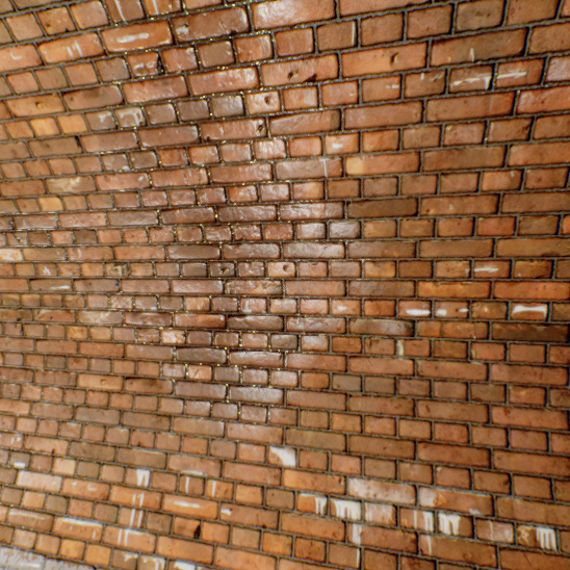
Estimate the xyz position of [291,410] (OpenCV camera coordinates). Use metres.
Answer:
(0.04, 0.62, 1.70)

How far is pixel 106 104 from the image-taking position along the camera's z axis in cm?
148

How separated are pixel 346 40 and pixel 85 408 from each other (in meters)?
2.26

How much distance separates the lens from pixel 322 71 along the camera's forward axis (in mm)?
1220

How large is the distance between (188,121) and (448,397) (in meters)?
1.70

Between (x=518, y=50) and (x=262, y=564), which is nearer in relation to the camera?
(x=518, y=50)

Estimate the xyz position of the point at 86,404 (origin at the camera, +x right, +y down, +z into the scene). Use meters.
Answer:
(-1.13, 0.68, 2.01)

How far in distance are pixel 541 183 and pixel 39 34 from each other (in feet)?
6.91

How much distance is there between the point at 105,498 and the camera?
1888mm

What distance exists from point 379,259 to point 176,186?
1030 mm

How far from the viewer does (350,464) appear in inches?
63.2

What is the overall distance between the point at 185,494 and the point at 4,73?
85.3 inches

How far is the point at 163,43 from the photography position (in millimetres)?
1280

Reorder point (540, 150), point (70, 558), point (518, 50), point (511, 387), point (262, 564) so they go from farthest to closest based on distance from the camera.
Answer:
point (70, 558), point (262, 564), point (511, 387), point (540, 150), point (518, 50)

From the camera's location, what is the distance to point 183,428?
72.7 inches

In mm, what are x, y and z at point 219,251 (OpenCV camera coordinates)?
(-324, -176, 1694)

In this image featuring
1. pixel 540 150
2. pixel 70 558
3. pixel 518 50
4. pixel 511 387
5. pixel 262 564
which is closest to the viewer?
pixel 518 50

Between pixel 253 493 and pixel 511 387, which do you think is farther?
pixel 253 493

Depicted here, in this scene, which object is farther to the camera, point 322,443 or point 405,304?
point 322,443

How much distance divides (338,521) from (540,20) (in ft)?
6.92

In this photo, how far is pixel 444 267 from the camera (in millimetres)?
1442

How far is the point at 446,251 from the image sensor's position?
142cm

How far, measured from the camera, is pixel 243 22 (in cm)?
118
